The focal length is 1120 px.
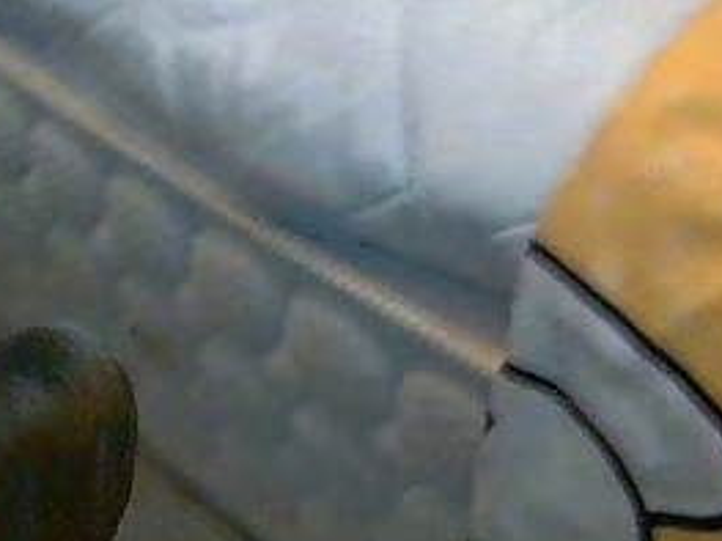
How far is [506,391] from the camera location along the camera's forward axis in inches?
15.35

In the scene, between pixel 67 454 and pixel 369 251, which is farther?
pixel 369 251

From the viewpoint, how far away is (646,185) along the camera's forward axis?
34.7 centimetres

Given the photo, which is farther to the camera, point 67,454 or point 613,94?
point 613,94

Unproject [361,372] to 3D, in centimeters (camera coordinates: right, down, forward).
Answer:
(0.0, 4.2, 45.3)

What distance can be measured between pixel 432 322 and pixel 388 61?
0.348 feet

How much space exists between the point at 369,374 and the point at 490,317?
0.07 m

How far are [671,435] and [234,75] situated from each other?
0.24 metres

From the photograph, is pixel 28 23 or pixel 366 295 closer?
pixel 366 295

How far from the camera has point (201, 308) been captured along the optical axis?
0.53m

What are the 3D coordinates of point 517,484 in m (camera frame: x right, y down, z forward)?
(0.055, 0.076, 0.395)

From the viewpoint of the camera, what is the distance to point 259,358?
50.6cm

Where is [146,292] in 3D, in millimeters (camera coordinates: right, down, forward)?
(-108, 12, 568)

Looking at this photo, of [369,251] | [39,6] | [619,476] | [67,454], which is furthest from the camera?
[39,6]

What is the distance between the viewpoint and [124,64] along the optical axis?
52.4cm

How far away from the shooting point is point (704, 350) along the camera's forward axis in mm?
325

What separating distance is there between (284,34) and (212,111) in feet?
0.15

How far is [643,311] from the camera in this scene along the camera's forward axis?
0.34 m

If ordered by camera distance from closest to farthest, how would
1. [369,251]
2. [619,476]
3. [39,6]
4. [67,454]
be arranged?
[67,454] < [619,476] < [369,251] < [39,6]

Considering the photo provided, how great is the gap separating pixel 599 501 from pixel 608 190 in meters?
0.10

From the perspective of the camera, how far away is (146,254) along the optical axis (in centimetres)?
55.1

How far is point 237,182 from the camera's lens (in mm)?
475

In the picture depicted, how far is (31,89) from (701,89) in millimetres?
361
